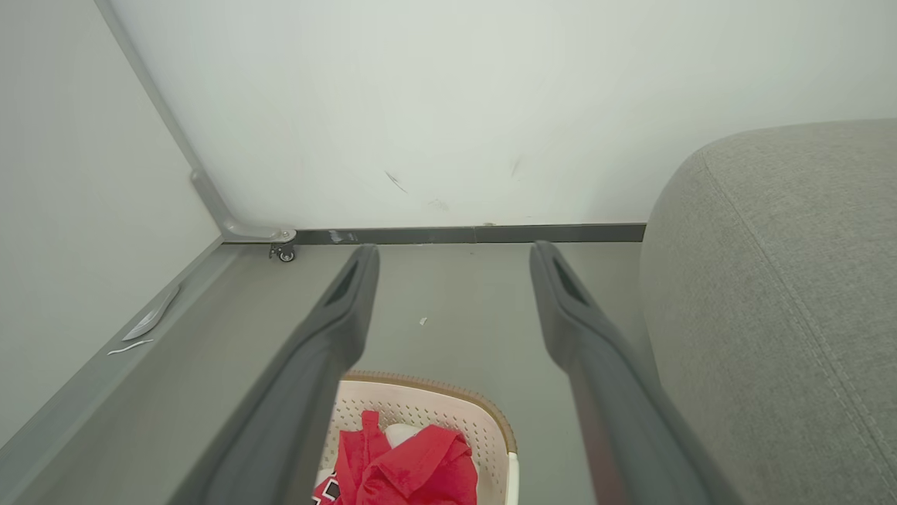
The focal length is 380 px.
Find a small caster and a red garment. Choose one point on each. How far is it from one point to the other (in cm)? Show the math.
Small caster: pixel (287, 250), depth ≈ 92.6 cm
Red garment: pixel (411, 482), depth ≈ 39.5 cm
Gap in the image plane ≈ 40.1 cm
Depth gap = 92.6 - 39.5 = 53.1 cm
Straight-line distance = sqrt(gap in the image plane^2 + depth gap^2) = sqrt(40.1^2 + 53.1^2) = 66.5 cm
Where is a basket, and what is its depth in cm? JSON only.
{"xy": [411, 400], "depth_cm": 45.9}
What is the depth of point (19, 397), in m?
0.559
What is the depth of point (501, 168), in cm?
73.8
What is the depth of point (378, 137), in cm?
75.5
